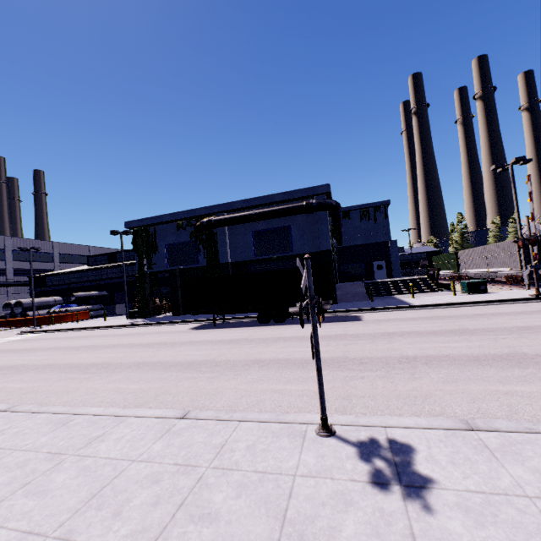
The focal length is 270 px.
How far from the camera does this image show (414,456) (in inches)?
143

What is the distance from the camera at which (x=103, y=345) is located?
53.7 feet

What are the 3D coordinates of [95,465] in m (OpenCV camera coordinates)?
(-2.68, 2.98, 4.13)

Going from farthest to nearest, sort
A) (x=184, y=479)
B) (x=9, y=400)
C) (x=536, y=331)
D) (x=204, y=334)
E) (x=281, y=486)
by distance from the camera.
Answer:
(x=204, y=334) → (x=536, y=331) → (x=9, y=400) → (x=184, y=479) → (x=281, y=486)

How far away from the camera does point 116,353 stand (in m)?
13.5

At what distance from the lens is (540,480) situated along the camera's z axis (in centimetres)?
304

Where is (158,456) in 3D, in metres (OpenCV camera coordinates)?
(-1.74, 2.89, 4.21)

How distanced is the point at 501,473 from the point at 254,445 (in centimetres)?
319

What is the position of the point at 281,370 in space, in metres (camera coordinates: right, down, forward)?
(0.33, 3.14, 8.48)

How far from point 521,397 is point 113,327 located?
27780 mm

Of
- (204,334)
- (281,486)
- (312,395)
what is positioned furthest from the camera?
(204,334)

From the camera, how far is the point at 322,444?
4.10 meters

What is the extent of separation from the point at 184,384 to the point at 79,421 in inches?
111

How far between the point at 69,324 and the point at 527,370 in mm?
38915

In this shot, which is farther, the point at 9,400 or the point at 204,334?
the point at 204,334

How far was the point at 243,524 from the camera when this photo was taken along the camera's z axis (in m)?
2.86

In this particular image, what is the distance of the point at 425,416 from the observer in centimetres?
507

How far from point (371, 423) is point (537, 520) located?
6.84 feet

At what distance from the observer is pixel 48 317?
3431 cm

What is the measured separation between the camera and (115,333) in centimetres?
2128

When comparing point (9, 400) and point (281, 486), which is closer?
point (281, 486)

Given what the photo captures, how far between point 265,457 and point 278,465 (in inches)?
10.3

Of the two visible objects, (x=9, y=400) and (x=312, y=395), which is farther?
(x=9, y=400)
